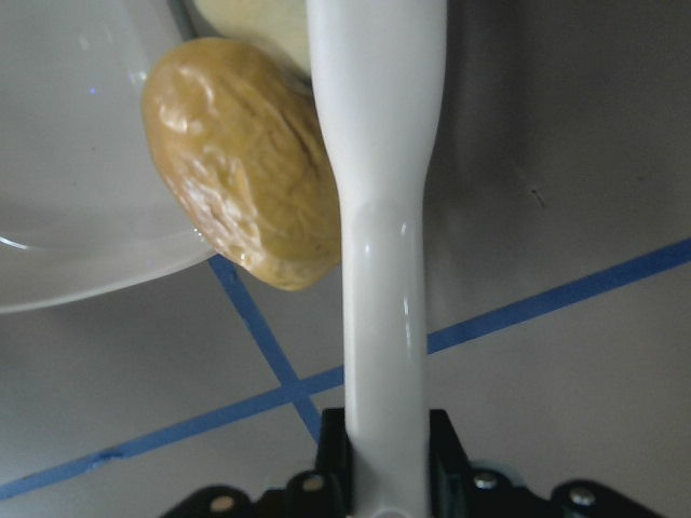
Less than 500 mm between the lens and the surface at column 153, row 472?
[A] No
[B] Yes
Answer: B
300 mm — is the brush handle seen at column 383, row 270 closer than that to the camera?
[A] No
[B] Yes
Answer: B
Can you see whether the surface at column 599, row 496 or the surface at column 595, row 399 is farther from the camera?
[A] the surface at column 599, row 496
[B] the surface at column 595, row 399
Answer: B
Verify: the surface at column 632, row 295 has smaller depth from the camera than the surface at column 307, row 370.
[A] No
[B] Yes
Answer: B
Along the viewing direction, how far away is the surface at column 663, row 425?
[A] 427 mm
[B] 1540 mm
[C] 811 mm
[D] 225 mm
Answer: D
